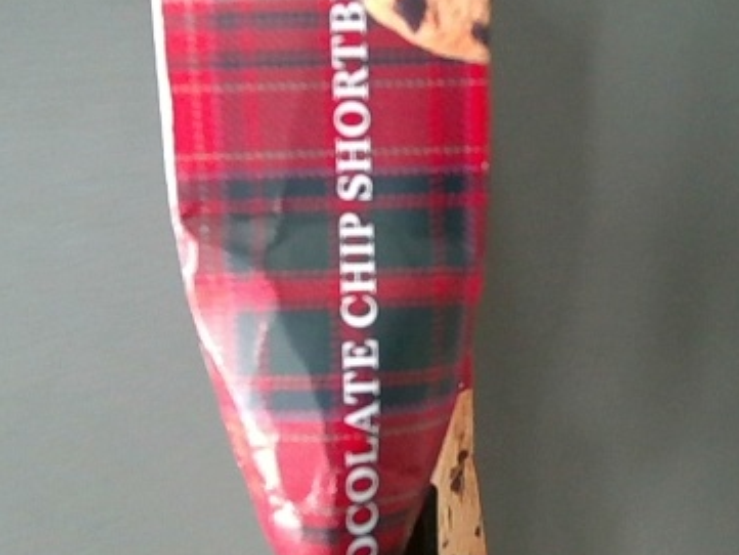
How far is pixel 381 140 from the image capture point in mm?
92

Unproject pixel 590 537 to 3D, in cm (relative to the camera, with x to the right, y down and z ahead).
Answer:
(6.1, 7.1, 21.5)

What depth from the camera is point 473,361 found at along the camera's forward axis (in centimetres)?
20.5

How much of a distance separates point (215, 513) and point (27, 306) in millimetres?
71

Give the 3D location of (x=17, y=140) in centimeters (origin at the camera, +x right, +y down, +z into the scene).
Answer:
(-8.3, -3.3, 19.3)

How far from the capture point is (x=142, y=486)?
21.1 cm

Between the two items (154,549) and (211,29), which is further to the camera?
(154,549)

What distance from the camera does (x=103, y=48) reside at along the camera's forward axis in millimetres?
189

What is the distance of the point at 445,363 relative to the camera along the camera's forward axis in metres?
0.100

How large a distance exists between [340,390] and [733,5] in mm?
152

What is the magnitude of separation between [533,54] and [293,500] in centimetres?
13.0

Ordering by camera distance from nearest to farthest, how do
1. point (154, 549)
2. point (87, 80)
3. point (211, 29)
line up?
point (211, 29), point (87, 80), point (154, 549)

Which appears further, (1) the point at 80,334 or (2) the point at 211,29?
(1) the point at 80,334

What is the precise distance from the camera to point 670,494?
0.696 feet

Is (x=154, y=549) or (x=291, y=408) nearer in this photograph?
(x=291, y=408)

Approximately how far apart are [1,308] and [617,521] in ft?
0.555

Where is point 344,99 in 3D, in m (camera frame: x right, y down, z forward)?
(-0.003, -0.021, 0.092)

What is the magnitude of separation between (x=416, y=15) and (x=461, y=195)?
0.070 ft

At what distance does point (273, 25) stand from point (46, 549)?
0.174 metres

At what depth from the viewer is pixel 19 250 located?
198mm

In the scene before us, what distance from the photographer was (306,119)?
0.092m

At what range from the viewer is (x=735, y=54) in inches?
7.44

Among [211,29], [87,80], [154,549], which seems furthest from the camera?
[154,549]
